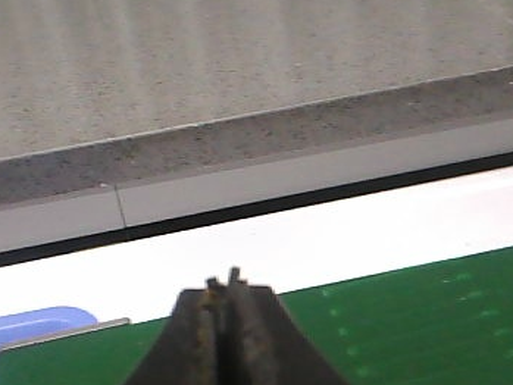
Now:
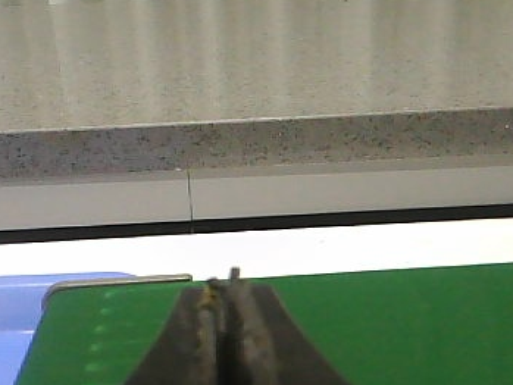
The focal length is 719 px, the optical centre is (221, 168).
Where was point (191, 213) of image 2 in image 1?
[124, 221]
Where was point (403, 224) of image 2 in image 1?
[325, 204]
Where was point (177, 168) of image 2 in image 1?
[101, 184]
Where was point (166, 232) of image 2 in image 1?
[101, 242]
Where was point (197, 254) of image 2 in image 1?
[134, 264]
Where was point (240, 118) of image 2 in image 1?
[157, 128]
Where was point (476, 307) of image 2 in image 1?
[391, 319]
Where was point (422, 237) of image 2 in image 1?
[343, 217]
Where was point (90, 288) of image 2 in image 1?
[34, 348]
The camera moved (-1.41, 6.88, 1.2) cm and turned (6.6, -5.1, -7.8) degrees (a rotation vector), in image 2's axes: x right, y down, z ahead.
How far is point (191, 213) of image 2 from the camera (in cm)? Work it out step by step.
Same point in image 1: (124, 221)
Lens distortion: small
With the camera's turn undone = (124, 221) rotated by (-6.6, 5.1, 7.8) degrees = (176, 295)
Shift in y = 295 − 213 = 82 px
Pixels from centre = 295 − 168 = 127 px
Depth = (focal length × move down − pixels from centre × move ahead) ÷ shift = (719 × 6.88 − 127 × 1.2) ÷ 82 = (4946.72 − 152.4) ÷ 82 = 4794.32 ÷ 82 = 58.5 cm
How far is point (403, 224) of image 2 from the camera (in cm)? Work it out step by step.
Same point in image 1: (325, 204)
Lens distortion: small
With the camera's turn undone = (325, 204) rotated by (-6.6, 5.1, 7.8) degrees = (381, 308)
Shift in y = 308 − 224 = 84 px
Pixels from centre = 308 − 168 = 140 px
Depth = (focal length × move down − pixels from centre × move ahead) ÷ shift = (719 × 6.88 − 140 × 1.2) ÷ 84 = (4946.72 − 168) ÷ 84 = 4778.72 ÷ 84 = 56.9 cm
